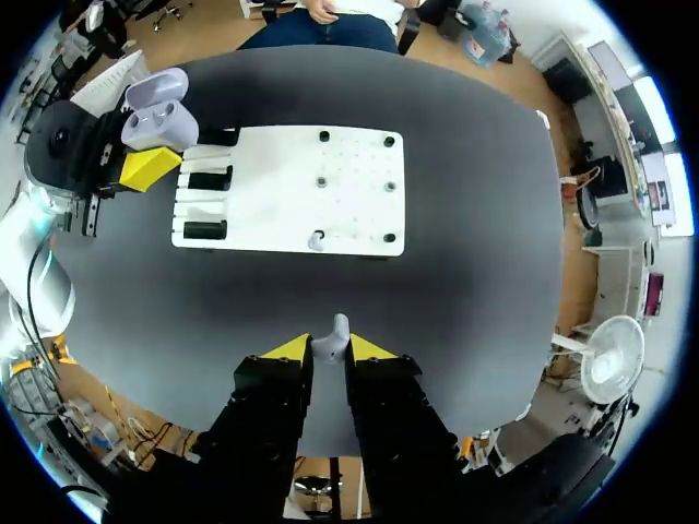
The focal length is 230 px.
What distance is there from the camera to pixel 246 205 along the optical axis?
0.255 meters

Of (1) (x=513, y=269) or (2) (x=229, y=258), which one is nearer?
(2) (x=229, y=258)

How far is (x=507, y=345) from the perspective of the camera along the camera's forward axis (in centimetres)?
28.3

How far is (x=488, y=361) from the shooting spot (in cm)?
28.1

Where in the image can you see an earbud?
(338, 328)

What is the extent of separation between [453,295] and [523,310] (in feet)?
0.531

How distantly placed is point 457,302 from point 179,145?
33.5 centimetres

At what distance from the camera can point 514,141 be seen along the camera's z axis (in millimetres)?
282

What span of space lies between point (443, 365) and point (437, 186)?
0.248 metres

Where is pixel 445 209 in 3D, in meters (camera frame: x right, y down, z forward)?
(0.141, -0.059, 0.274)

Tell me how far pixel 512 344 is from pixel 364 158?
0.375 m

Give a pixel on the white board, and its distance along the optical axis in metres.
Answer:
(273, 186), 0.257 metres

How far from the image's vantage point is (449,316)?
0.276 metres

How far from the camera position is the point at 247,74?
0.259m

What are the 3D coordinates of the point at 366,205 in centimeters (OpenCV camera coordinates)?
(3.4, -5.7, 26.3)

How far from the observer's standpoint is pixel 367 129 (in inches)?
10.31

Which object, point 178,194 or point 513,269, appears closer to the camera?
point 178,194

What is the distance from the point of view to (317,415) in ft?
0.883
